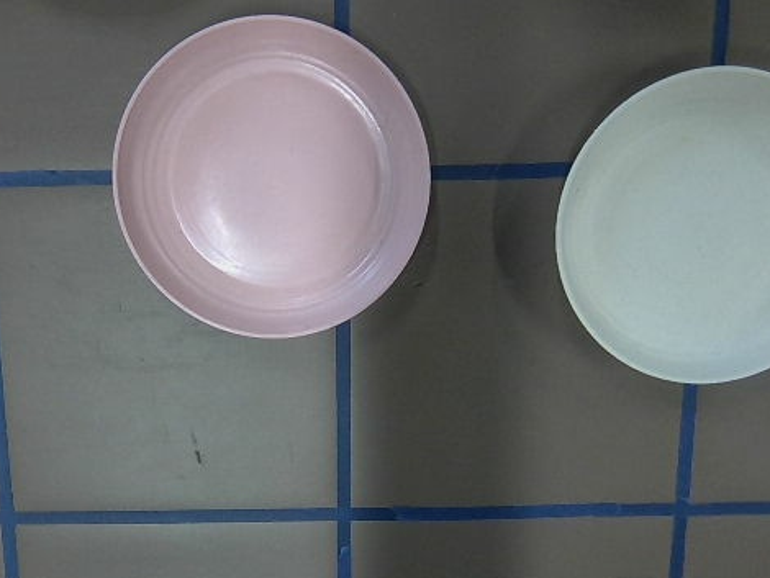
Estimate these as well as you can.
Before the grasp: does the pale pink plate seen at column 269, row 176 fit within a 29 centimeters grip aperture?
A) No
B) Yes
B)
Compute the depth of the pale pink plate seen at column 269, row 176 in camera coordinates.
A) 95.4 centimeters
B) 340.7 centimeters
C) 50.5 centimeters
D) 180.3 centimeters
C)
